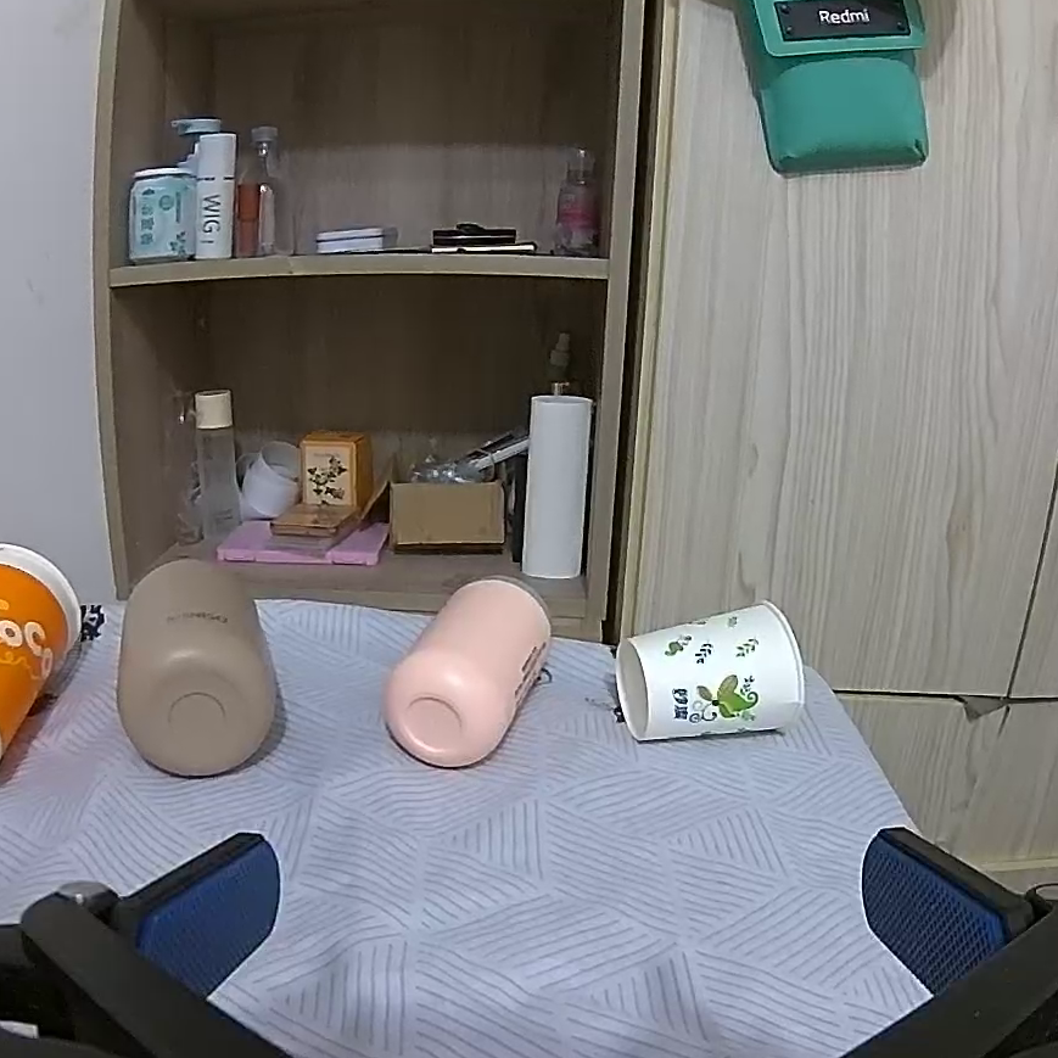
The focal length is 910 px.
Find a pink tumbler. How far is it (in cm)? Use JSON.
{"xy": [465, 687], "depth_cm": 40.2}
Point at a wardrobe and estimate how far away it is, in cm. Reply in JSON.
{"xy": [1003, 399], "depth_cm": 70.4}
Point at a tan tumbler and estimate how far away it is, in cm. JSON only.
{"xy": [199, 683], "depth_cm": 37.2}
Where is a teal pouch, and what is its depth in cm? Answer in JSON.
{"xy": [835, 67], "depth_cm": 56.6}
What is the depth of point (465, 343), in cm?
100.7
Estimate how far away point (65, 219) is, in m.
1.00
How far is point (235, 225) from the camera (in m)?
0.77
